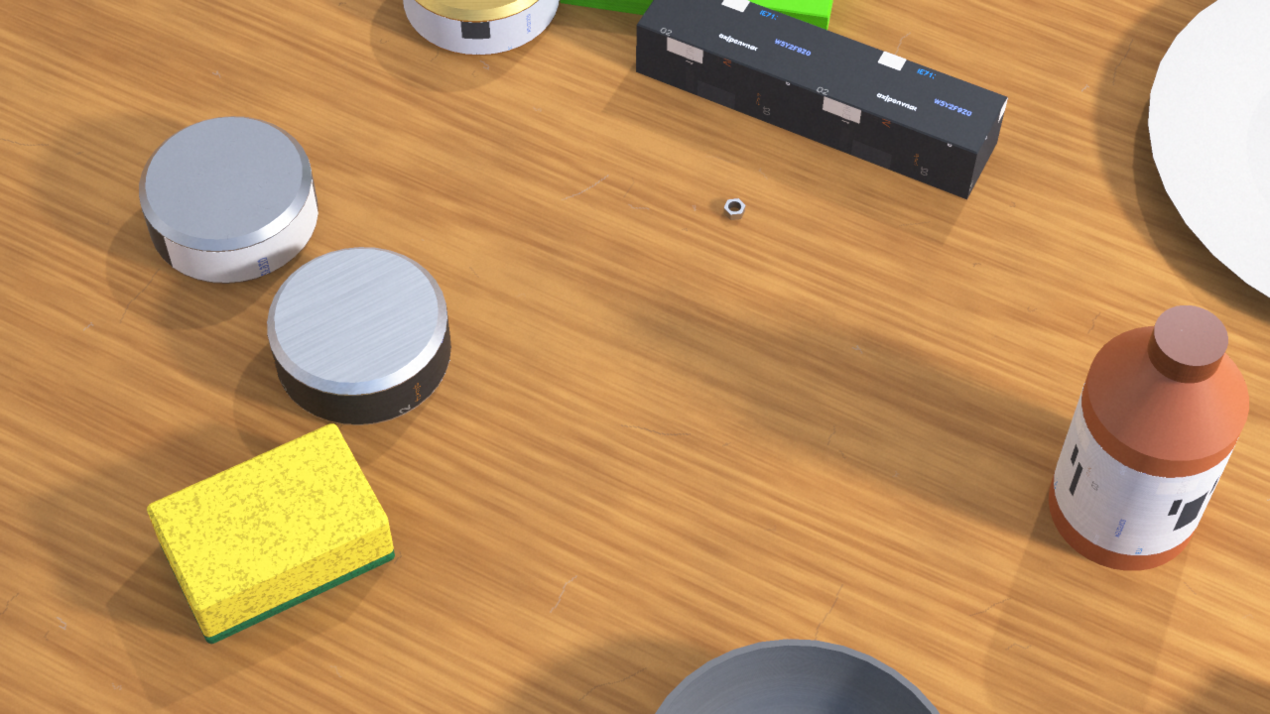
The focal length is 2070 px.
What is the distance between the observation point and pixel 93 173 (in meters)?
1.07

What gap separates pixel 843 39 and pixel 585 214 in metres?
0.16

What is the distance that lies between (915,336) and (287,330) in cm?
30.3

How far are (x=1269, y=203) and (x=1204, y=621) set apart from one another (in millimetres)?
243

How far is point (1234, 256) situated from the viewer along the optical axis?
1021 mm

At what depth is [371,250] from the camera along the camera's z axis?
1.00 metres

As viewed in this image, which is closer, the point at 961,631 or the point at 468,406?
the point at 961,631

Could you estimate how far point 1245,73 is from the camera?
1098 mm

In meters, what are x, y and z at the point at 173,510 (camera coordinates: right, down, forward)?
(-0.204, 0.068, 0.917)

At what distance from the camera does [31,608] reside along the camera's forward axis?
930 millimetres

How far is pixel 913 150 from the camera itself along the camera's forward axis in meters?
1.05

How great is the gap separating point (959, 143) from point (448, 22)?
0.28 metres

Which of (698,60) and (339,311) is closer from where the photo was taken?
(339,311)

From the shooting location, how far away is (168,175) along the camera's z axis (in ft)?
3.36

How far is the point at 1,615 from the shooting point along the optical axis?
3.046ft

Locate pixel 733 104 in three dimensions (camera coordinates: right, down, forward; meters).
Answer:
(0.052, -0.133, 1.090)

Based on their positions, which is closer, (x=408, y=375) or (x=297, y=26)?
(x=408, y=375)
